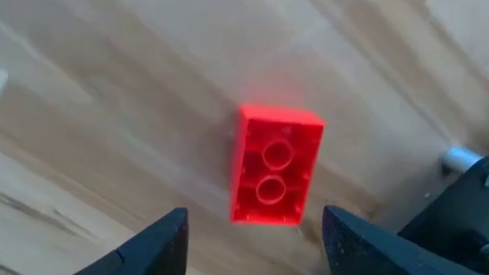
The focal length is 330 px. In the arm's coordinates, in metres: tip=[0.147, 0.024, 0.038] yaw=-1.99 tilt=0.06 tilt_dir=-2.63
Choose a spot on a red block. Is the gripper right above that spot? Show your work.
Red block: at (275, 166)
Where the gripper would land: (250, 176)
Offset right in the picture ~ 0.010 m
Offset up in the picture ~ 0.004 m
Picture right, in the arm's axes = (cos(yaw), sin(yaw)) = (cos(-1.99), sin(-1.99)) = (-0.407, -0.913)
Picture up, in the arm's axes = (-sin(yaw), cos(yaw)) = (0.913, -0.407)
Move = offset right * picture right + offset up * picture up = 0.010 * (-0.407, -0.913) + 0.004 * (0.913, -0.407) = (0.000, -0.011) m
Goal = tip + move = (0.147, 0.024) + (0.000, -0.011) = (0.147, 0.013) m
Length of the move = sqrt(0.000**2 + (-0.011)**2) = 0.011 m
Lined up (within 0.02 m)? 0.011 < 0.02, so yes
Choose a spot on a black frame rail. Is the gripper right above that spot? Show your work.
Black frame rail: at (487, 213)
Where the gripper would land: (250, 176)
Offset right in the picture ~ 0.113 m
Offset up in the picture ~ -0.022 m
Picture right, in the arm's axes = (cos(yaw), sin(yaw)) = (cos(-1.99), sin(-1.99)) = (-0.407, -0.913)
Picture up, in the arm's axes = (-sin(yaw), cos(yaw)) = (0.913, -0.407)
Move = offset right * picture right + offset up * picture up = 0.113 * (-0.407, -0.913) + (-0.022) * (0.913, -0.407) = (-0.066, -0.094) m
Goal = tip + move = (0.147, 0.024) + (-0.066, -0.094) = (0.081, -0.070) m
Length of the move = sqrt((-0.066)**2 + (-0.094)**2) = 0.115 m
Lined up (within 0.02 m)? 0.115 >= 0.02, so no
